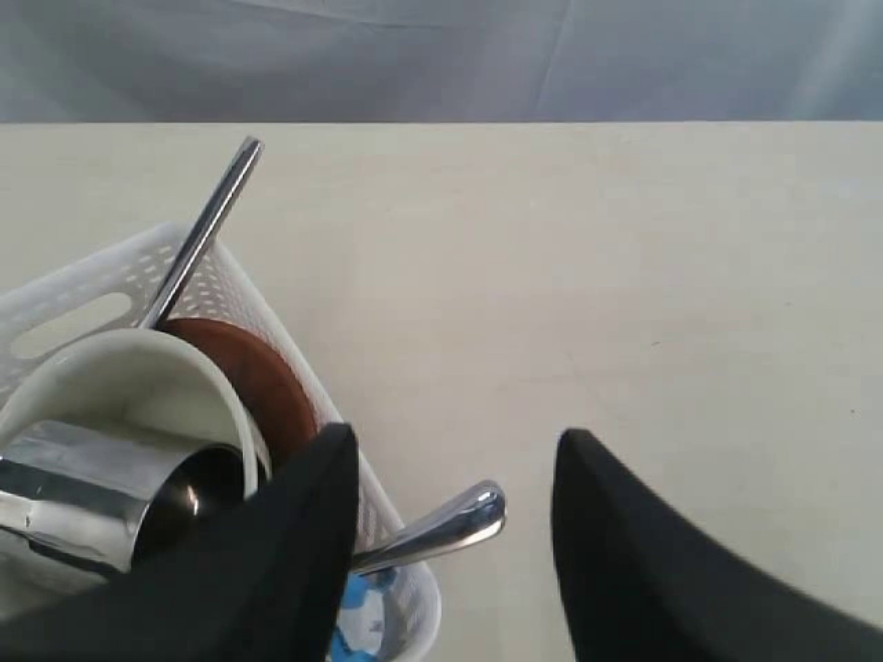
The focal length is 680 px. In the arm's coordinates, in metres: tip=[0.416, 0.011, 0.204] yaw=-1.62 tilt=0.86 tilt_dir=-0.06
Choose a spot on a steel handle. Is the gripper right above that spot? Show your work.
Steel handle: at (442, 527)
Where the gripper would land: (431, 582)
Gap right in the image ≈ 0.002 m
Gap up in the image ≈ 0.013 m
Image right, in the arm's axes = (cos(yaw), sin(yaw)) = (cos(-1.62), sin(-1.62)) = (-0.049, -0.999)
Image up, in the arm's axes = (-sin(yaw), cos(yaw)) = (0.999, -0.049)
Move = gap right × image right + gap up × image up = 0.002 × (-0.049, -0.999) + 0.013 × (0.999, -0.049) = (0.013, -0.003) m
New position = tip + move = (0.416, 0.011) + (0.013, -0.003) = (0.429, 0.008) m
Distance to move = √(0.013² + (-0.003)²) = 0.013 m
Lined up (within 0.02 m)? 0.013 < 0.02, so yes
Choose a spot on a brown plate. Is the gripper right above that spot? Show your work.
Brown plate: at (255, 388)
Where the gripper would land: (431, 582)
Gap right in the image ≈ -0.076 m
Gap up in the image ≈ 0.079 m
Image right, in the arm's axes = (cos(yaw), sin(yaw)) = (cos(-1.62), sin(-1.62)) = (-0.049, -0.999)
Image up, in the arm's axes = (-sin(yaw), cos(yaw)) = (0.999, -0.049)
Move = gap right × image right + gap up × image up = -0.076 × (-0.049, -0.999) + 0.079 × (0.999, -0.049) = (0.083, 0.072) m
New position = tip + move = (0.416, 0.011) + (0.083, 0.072) = (0.499, 0.083) m
Distance to move = √(0.083² + 0.072²) = 0.110 m
Lined up (within 0.02 m)? 0.110 ≥ 0.02, so no
